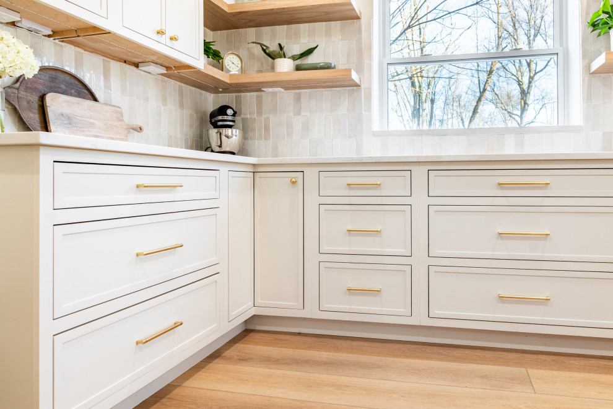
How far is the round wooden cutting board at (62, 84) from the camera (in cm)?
173.6
